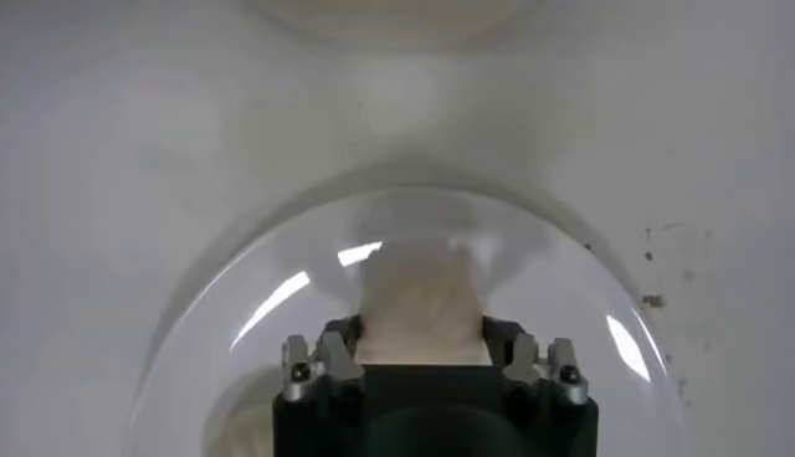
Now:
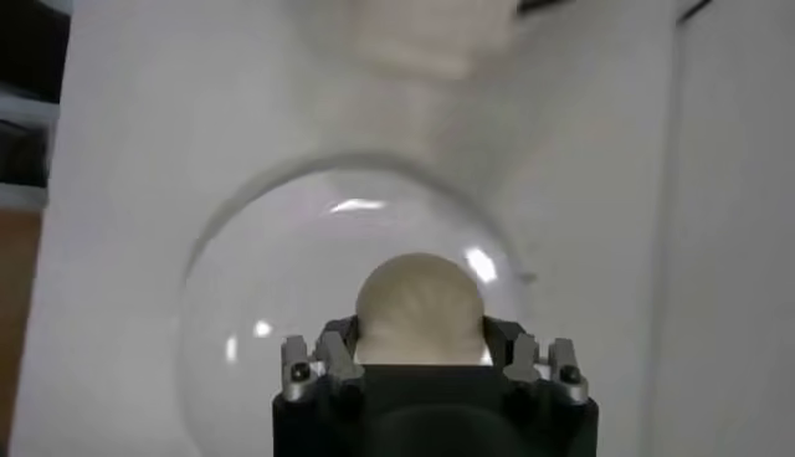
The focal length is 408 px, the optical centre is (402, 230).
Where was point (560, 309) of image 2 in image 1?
[747, 310]
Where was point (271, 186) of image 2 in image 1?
[261, 226]
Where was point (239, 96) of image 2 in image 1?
[186, 105]
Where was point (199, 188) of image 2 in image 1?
[157, 253]
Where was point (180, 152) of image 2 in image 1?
[119, 207]
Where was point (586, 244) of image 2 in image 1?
[760, 198]
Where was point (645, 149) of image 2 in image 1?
out of view
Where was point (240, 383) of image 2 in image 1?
out of view
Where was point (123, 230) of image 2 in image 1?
[59, 342]
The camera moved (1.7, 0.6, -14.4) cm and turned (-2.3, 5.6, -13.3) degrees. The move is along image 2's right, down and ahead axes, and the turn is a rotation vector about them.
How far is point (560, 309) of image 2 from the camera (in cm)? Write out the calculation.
Match in image 1: (747, 310)
Lens distortion: small
Corrected for the turn = (747, 310) rotated by (2.3, -5.6, 13.3) degrees = (658, 355)
Parallax in x = 658 − 560 = 98 px
Pixels from centre = 658 − 402 = 256 px
Depth = (focal length × move right − pixels from centre × move ahead) ÷ parallax = (408 × 1.7 − 256 × (-14.4)) ÷ 98 = (693.6 − (-3686.4)) ÷ 98 = 4380 ÷ 98 = 44.7 cm
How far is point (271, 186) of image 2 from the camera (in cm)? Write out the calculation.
Match in image 1: (261, 226)
Lens distortion: small
Corrected for the turn = (261, 226) rotated by (2.3, -5.6, 13.3) degrees = (221, 171)
Parallax in x = 221 − 271 = -50 px
Pixels from centre = 221 − 402 = -181 px
Depth = (focal length × move right − pixels from centre × move ahead) ÷ parallax = (408 × 1.7 − (-181) × (-14.4)) ÷ (-50) = (693.6 − 2606.4) ÷ (-50) = -1912.8 ÷ (-50) = 38.3 cm
